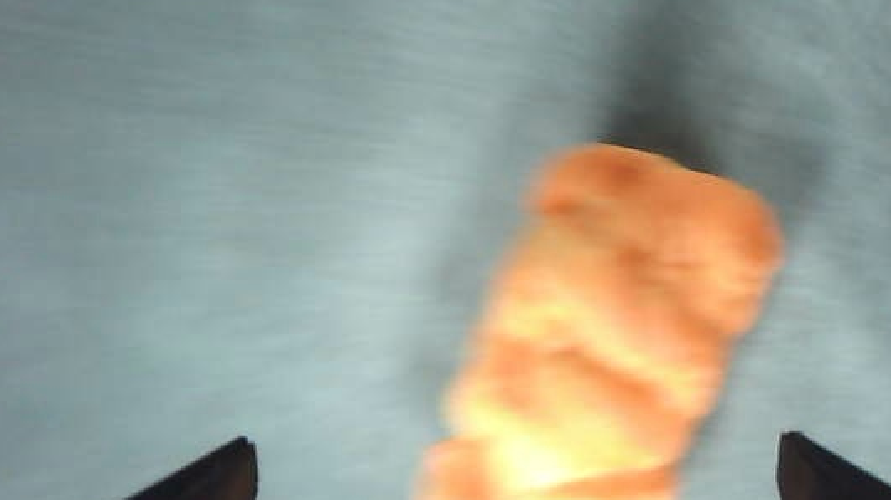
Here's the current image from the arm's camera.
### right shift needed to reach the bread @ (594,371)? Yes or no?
yes

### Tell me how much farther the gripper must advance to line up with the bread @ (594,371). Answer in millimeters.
roughly 36 millimeters

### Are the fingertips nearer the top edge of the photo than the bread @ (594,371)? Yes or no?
no

